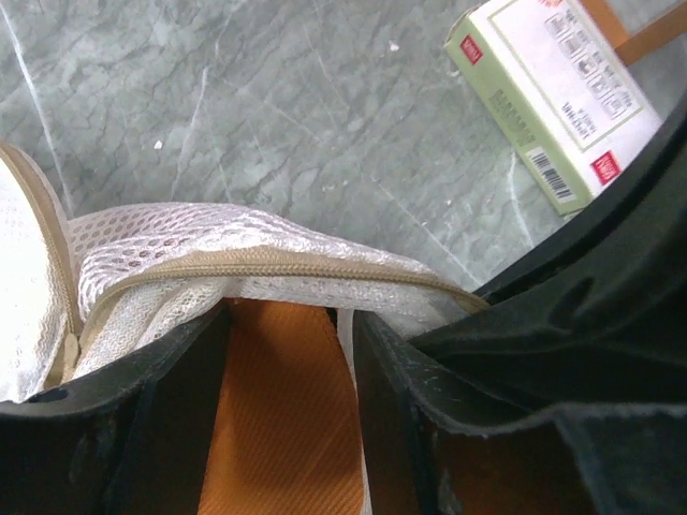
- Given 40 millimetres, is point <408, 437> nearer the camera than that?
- No
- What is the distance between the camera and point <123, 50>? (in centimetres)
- Approx. 22.4 centimetres
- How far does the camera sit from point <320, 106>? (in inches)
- Approx. 9.5 inches
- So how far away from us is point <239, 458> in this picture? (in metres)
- Approx. 0.142 metres
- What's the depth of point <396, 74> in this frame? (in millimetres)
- Approx. 250 millimetres
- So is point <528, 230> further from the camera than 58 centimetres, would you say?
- No
